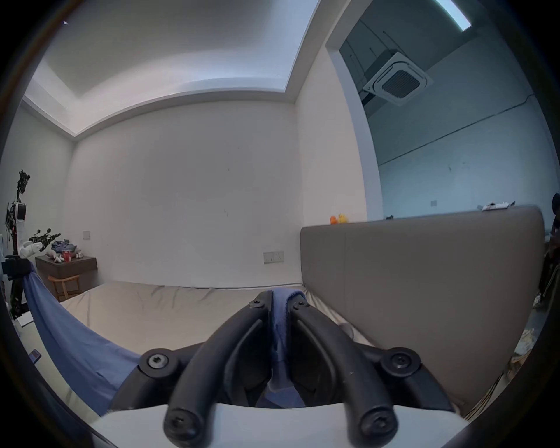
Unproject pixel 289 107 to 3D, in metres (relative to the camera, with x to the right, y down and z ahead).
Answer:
(0.101, -1.307, 1.552)

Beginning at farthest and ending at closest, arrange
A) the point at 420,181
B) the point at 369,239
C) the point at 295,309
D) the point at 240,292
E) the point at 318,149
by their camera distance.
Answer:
the point at 420,181
the point at 240,292
the point at 318,149
the point at 369,239
the point at 295,309

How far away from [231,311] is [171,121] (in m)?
1.878

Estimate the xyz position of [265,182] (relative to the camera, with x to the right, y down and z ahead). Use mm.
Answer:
(-131, -378, 1456)

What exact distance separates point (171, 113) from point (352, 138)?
6.002 ft

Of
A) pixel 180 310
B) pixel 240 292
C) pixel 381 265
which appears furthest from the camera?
pixel 240 292

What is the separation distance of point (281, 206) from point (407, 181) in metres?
5.285

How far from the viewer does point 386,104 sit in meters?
4.207

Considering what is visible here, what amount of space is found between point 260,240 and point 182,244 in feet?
2.279

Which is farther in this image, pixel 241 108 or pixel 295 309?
pixel 241 108

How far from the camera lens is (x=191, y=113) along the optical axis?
132.8 cm

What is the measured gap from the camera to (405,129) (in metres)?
3.811

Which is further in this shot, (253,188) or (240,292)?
(253,188)

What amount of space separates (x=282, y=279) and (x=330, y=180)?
0.946 metres

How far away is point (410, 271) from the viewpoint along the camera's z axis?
1.225 feet

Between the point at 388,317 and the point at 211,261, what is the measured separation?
1317mm

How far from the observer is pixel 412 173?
13.410ft

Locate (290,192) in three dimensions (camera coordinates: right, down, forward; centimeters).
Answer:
(9.9, -28.8, 149.8)

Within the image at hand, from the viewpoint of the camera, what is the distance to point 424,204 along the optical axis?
12.421 feet

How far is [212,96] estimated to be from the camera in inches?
51.98

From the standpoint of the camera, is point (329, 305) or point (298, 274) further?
point (298, 274)

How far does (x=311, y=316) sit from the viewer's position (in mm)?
75

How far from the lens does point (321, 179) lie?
3.657 feet
